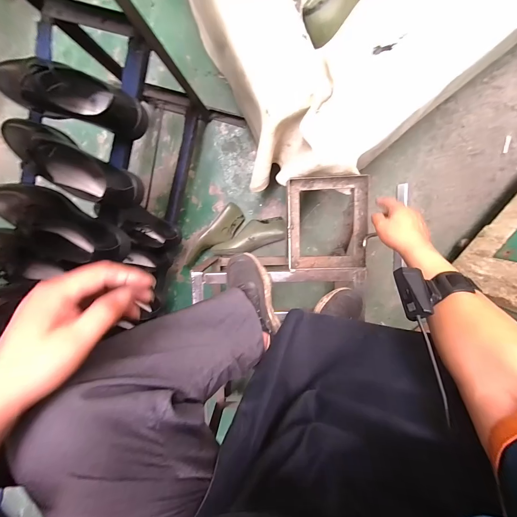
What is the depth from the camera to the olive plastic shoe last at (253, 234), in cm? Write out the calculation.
Edge pixels: (211, 252), (285, 222)
Real size parallel to the image plane: about 27.1 cm
Size in pixels = sqrt((285 - 211)^2 + (252 - 222)^2) = 80 px
Focal length: about 270 px
Distance = focal length * real size / size in pixels = 270 * 27.1 / 80 = 91.5 cm
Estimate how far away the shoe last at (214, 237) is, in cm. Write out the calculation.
Edge pixels: (240, 209), (186, 266)
Real size parallel to the image plane: about 27.2 cm
Size in pixels = sqrt((240 - 186)^2 + (266 - 209)^2) = 79 px
Distance = focal length * real size / size in pixels = 270 * 27.2 / 79 = 93.0 cm
